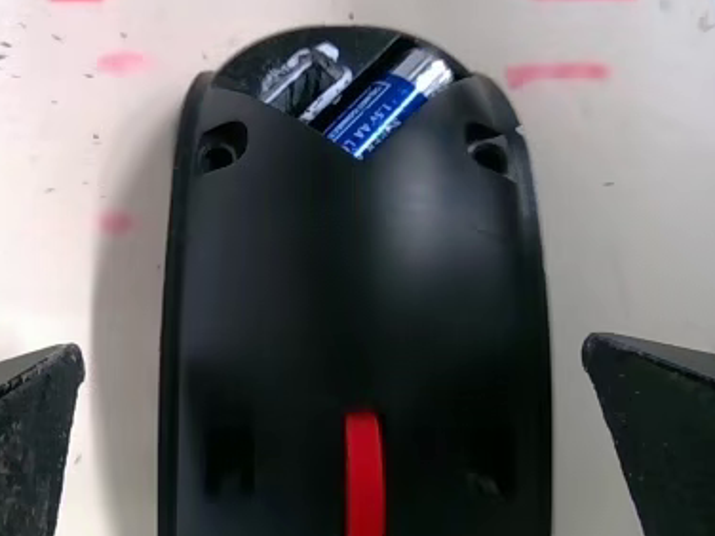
What's the camera depth reading for the red scroll wheel at column 362, row 491? A rough figure will do. Use a full sentence. The photo places the red scroll wheel at column 362, row 491 at a depth of 10cm.
What's the depth of point column 103, row 10 in this frame? A rough figure will do. Use a full sentence. The camera sees point column 103, row 10 at a depth of 15cm.
How far away does point column 696, row 27 sit from the point where this was shot? A rough figure will do. Use a full sentence. From the viewpoint of this photo, point column 696, row 27 is 17cm away.
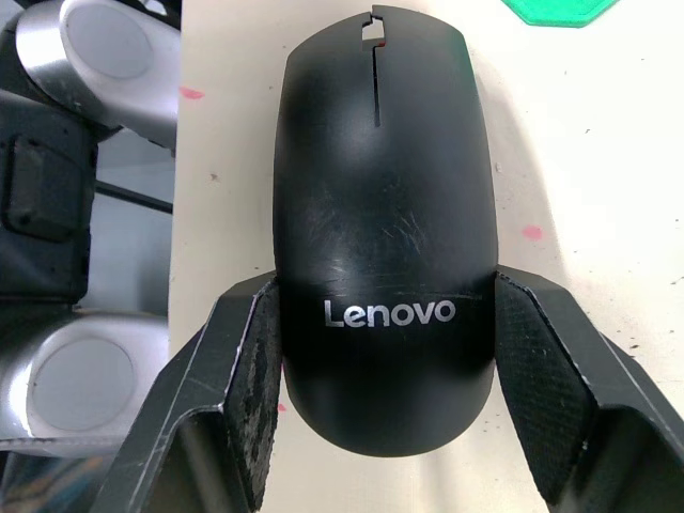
What's the camera depth reading for point column 553, row 64? A rough figure will do. Use a full sentence. The photo places point column 553, row 64 at a depth of 14cm.
What's the depth of the mouse cover at column 379, row 214 in this frame? A rough figure will do. Use a full sentence. The camera sees the mouse cover at column 379, row 214 at a depth of 9cm.
How far away does point column 562, row 107 sit from the point where this was shot? A rough figure will do. Use a full sentence. From the viewpoint of this photo, point column 562, row 107 is 14cm away.
